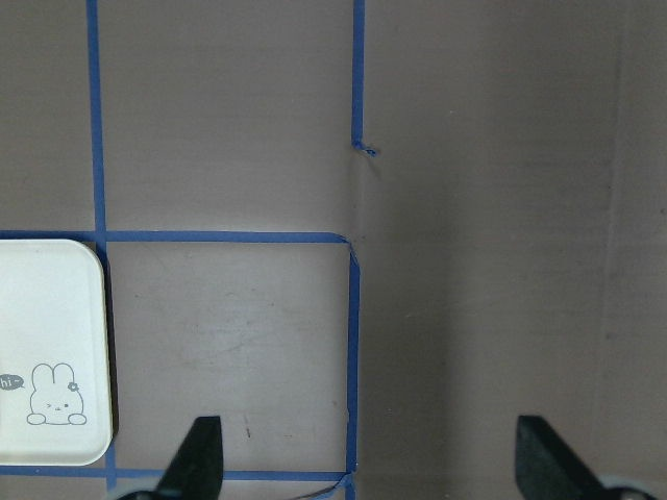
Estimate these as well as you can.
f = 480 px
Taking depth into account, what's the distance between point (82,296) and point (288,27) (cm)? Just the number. 31.8
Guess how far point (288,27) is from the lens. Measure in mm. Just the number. 437
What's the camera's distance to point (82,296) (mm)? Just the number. 465
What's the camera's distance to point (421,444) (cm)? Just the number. 48.1
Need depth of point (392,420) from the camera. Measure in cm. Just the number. 47.8
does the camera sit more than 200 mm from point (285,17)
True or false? true
